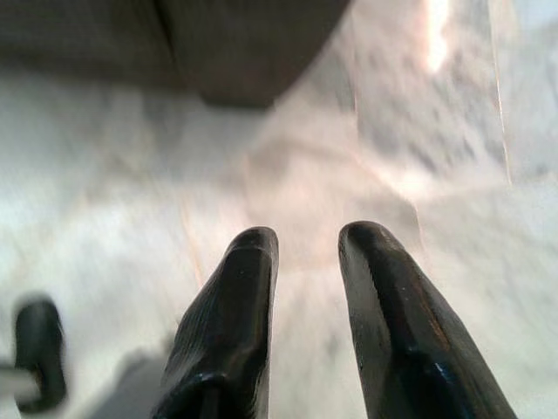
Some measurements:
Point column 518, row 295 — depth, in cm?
roughly 70.0 cm
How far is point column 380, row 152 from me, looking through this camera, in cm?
roughly 72.0 cm
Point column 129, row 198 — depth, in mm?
roughly 652 mm
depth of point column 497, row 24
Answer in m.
roughly 0.819 m
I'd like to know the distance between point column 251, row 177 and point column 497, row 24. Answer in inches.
roughly 26.8 in
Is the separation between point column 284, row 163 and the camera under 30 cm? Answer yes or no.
no
